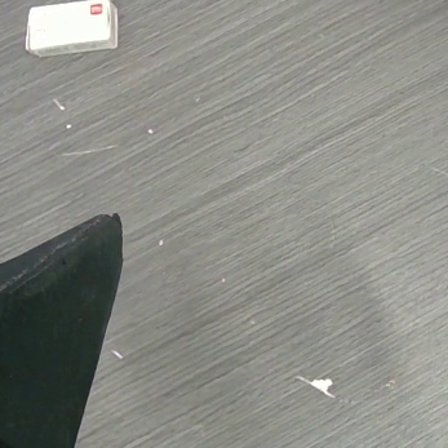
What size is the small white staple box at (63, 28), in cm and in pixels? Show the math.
Physical size ≈ 6.1 cm
Opposite edges: (27, 32), (117, 23)
Size in pixels = √((117 - 27)² + (32 - 23)²) = 90 px
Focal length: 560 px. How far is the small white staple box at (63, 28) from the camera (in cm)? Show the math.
Depth = focal length × physical size / size in pixels = 560 × 6.1 / 90 = 38.0 cm
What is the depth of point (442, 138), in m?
0.347
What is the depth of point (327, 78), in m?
0.362
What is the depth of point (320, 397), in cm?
31.5
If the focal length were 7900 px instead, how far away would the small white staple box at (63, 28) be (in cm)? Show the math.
Depth = focal length × physical size / size in pixels = 7900 × 6.1 / 90 = 535.4 cm
